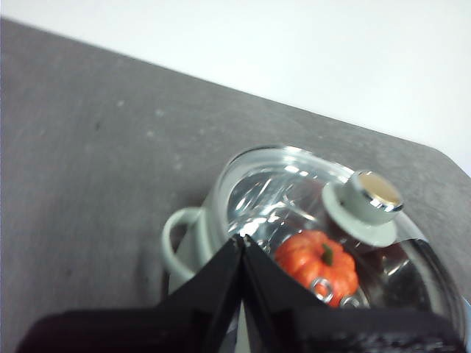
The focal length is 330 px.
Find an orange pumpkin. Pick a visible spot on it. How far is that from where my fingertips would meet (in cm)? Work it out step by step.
Where the fingertips would meet: pixel (240, 244), depth ≈ 13.3 cm
Orange pumpkin: pixel (318, 264), depth ≈ 31.1 cm
Forward = object depth − fingertip depth = 31.1 − 13.3 = 17.8 cm
Right of the fingertips ≈ 7.2 cm
Down from the fingertips ≈ 5.4 cm
Total distance = √(forward² + right² + down²) = √(17.8² + 7.2² + 5.4²) = 19.9 cm
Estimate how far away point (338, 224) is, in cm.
26.2
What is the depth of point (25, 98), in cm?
47.6
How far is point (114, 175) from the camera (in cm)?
43.3
